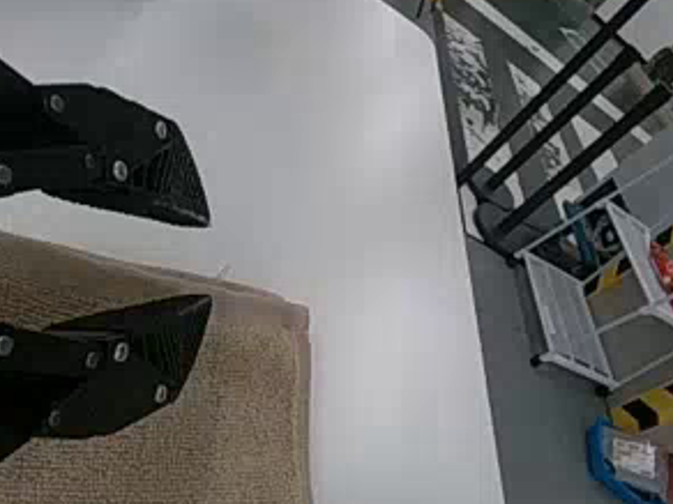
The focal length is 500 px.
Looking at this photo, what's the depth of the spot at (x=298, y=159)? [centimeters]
Looks like 42.1 centimeters.

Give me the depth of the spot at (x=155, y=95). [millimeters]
Close to 378 millimeters.

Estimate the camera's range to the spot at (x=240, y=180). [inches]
The camera is 14.6 inches from the spot at (x=240, y=180).

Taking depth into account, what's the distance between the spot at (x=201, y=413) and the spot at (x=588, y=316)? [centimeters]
~223.2 centimeters

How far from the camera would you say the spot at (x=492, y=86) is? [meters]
3.609 meters, roughly.

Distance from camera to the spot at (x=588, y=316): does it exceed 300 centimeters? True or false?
False.

